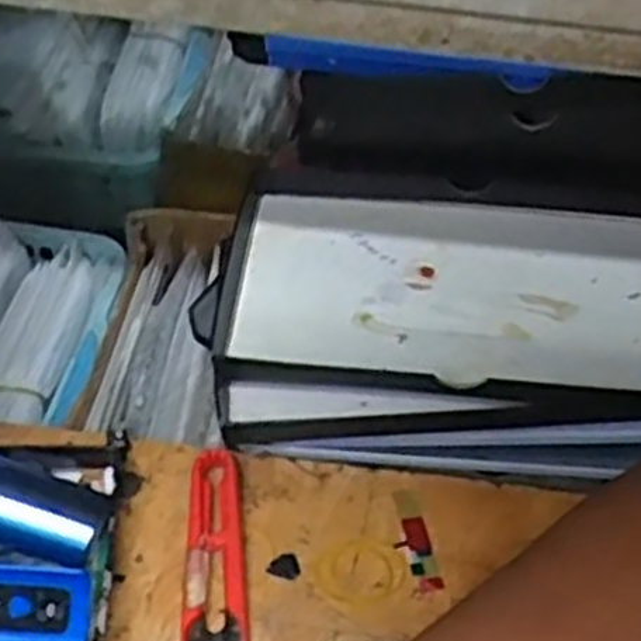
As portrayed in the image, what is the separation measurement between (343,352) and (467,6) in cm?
18.5

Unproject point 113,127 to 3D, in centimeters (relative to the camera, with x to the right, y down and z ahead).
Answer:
(-13.4, -12.5, 68.5)

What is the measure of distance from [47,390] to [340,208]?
0.197 m

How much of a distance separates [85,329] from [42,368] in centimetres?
3.4

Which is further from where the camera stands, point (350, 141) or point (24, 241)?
point (24, 241)

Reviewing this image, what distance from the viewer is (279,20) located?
0.878 feet

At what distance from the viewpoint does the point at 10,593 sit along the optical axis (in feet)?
1.072

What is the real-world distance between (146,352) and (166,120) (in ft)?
0.653

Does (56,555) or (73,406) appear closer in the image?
(56,555)

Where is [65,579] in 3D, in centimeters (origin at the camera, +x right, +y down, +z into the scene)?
(-8.5, 8.7, 33.9)

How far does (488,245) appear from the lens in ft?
1.460

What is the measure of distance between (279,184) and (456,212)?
0.081 meters

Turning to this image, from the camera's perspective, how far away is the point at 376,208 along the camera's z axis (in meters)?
0.458

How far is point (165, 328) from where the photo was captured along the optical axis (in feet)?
1.834

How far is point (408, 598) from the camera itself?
0.368m

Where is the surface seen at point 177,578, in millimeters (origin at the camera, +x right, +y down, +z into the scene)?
(-53, 96, 374)

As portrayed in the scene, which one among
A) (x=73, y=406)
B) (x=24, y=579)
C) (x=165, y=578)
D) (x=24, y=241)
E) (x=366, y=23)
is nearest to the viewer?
(x=366, y=23)

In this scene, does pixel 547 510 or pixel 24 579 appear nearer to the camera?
pixel 24 579

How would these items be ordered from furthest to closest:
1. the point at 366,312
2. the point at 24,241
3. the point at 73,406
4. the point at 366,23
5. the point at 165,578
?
the point at 24,241
the point at 73,406
the point at 366,312
the point at 165,578
the point at 366,23

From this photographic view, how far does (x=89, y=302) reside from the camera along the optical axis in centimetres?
58.4

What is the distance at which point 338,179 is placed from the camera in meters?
0.464

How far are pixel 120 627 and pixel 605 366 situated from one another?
8.36 inches

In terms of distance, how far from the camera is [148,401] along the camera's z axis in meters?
0.538
